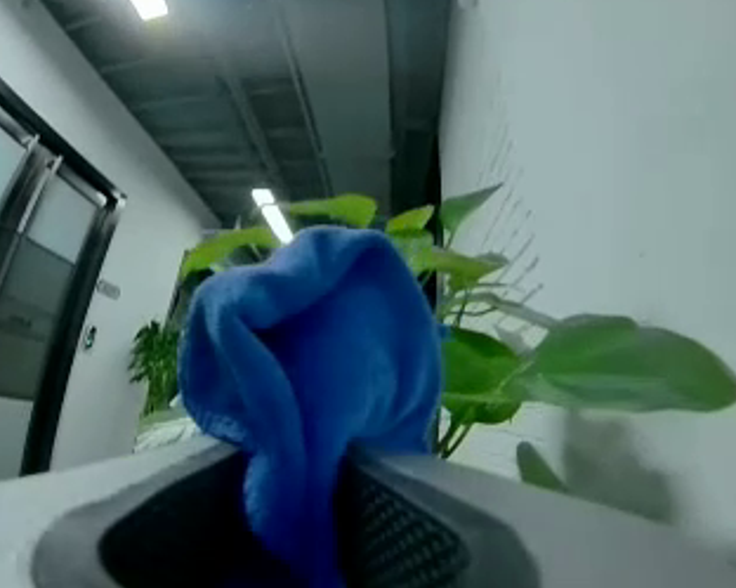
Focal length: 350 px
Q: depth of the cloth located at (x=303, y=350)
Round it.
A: 0.10 meters
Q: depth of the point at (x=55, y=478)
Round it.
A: 0.05 meters
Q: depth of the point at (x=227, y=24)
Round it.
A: 1.82 meters
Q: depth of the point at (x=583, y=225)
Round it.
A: 0.59 meters
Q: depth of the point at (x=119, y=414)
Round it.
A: 2.63 meters
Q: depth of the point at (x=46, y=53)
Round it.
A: 1.49 meters
